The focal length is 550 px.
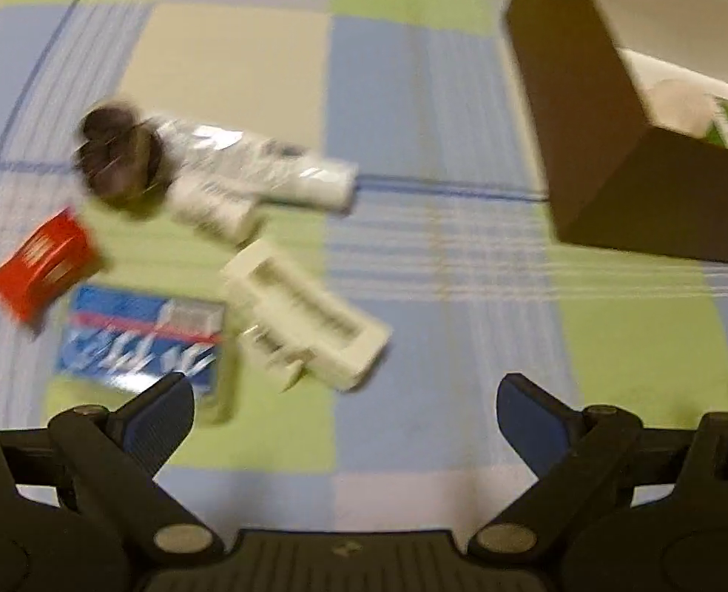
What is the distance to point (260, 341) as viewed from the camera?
0.273 meters

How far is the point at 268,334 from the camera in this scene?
26.7 centimetres

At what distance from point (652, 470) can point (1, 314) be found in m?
0.301

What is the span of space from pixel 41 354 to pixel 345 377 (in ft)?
0.521

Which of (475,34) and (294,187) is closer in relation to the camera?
(294,187)

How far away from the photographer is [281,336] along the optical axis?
0.264 m

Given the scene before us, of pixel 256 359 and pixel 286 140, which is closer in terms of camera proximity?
pixel 256 359

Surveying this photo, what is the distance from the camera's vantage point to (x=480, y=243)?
0.341 m

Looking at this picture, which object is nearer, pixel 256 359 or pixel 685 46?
pixel 256 359

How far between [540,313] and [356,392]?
126 millimetres

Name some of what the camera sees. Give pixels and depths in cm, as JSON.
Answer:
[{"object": "white tube", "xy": [263, 162], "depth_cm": 31.6}, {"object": "white plastic holder", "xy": [308, 314], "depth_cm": 27.1}, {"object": "red packet", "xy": [45, 262], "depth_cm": 25.2}, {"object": "smaller tube", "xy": [211, 214], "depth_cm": 29.1}, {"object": "brown box", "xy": [685, 199], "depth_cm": 30.4}, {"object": "blue-and-white packet", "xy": [145, 343], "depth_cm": 23.8}]

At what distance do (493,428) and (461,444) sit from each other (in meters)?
0.021

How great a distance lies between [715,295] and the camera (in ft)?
1.200

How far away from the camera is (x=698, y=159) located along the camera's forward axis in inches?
10.50

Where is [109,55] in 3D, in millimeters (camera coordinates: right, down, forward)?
(-185, -173, 347)

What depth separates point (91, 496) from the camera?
7.2 centimetres

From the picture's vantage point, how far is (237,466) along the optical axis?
9.99 inches

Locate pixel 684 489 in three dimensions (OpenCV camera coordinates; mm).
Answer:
(46, 29, 68)
